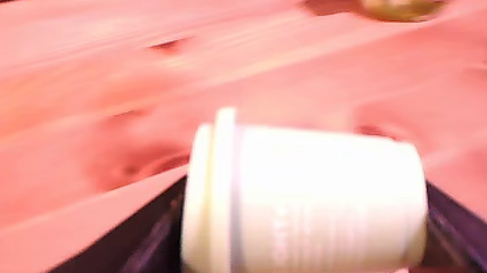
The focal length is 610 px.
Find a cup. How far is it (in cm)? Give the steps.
Pixel: (286, 205)
Edges: (185, 204), (425, 217)
Span in pixels = sqrt((425 - 185)^2 + (217 - 204)^2) = 240 px
Physical span ≈ 4.2 cm
Distance from the camera = focal length * physical span / span in pixels = 610 * 4.2 / 240 = 10.7 cm
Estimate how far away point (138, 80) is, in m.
0.362
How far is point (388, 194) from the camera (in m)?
0.109
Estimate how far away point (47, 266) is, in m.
0.266
